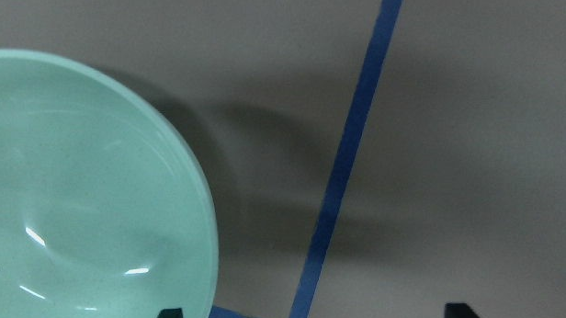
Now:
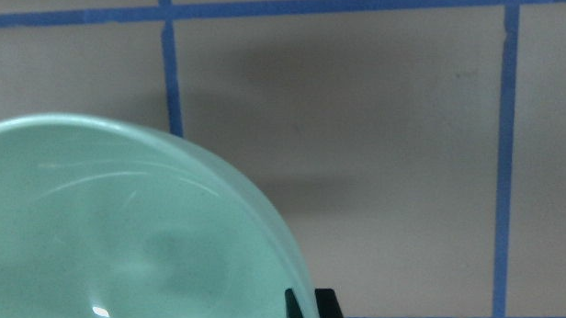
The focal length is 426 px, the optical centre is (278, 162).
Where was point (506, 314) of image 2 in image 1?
out of view
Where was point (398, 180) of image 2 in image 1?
[213, 100]
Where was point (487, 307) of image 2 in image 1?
[284, 309]
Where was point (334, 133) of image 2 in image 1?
[145, 8]
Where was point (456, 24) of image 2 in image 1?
out of view
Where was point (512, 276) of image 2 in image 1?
[326, 276]
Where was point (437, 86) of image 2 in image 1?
out of view
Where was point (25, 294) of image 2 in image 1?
out of view
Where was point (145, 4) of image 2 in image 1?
out of view
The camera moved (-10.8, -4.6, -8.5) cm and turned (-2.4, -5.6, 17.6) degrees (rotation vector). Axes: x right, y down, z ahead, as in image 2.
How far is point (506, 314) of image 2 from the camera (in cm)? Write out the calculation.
In image 1: out of view, so can't triangulate
Depth by eye ≈ 31.7 cm
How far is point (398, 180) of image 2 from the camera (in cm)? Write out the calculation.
In image 1: (213, 100)
Lens distortion: small
Without the rotation = (213, 100) rotated by (2.4, 5.6, -17.6) degrees = (236, 99)
Shift in x = 236 − 398 = -162 px
Pixels from centre = 236 − 278 = -42 px
Depth = (focal length × move right − pixels from centre × move ahead) ÷ shift = (426 × (-10.8) − (-42) × (-8.5)) ÷ (-162) = (-4600.8 − 357) ÷ (-162) = -4957.8 ÷ (-162) = 30.6 cm
